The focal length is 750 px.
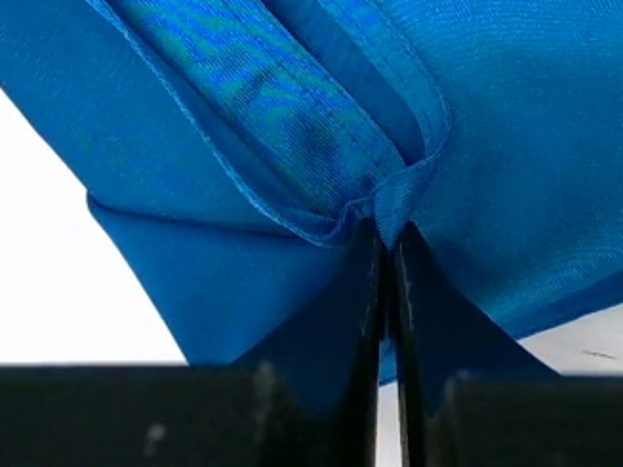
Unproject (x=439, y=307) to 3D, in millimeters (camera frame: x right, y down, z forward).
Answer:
(17, 10, 100)

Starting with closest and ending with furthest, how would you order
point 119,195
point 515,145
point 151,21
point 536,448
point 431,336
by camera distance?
point 536,448 < point 431,336 < point 515,145 < point 151,21 < point 119,195

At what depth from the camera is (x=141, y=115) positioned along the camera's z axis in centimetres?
15.7

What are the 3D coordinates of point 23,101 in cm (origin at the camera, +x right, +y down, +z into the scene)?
(-6.3, -2.9, 16.9)

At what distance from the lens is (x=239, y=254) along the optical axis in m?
0.160

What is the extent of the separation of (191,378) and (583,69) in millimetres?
97

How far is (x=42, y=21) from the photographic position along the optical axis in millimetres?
159

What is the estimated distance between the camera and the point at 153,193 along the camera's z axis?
0.541ft

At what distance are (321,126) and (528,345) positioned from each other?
0.059 m

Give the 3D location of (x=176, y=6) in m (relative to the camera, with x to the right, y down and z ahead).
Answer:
(-0.026, -0.044, 0.143)

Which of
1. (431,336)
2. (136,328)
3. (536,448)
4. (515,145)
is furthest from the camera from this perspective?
(136,328)

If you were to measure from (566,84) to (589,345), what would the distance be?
0.175 ft

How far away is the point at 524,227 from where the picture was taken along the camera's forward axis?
5.03 inches

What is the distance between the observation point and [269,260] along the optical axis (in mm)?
157

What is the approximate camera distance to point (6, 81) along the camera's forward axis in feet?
0.552

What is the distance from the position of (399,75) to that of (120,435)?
0.340ft

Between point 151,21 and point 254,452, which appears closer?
point 254,452

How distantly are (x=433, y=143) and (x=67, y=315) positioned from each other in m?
0.131

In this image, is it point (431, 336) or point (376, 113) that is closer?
point (431, 336)

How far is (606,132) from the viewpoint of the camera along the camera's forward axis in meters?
0.115

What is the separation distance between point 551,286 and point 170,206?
8.2cm

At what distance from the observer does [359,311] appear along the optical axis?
0.100 meters

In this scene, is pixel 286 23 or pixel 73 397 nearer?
pixel 73 397
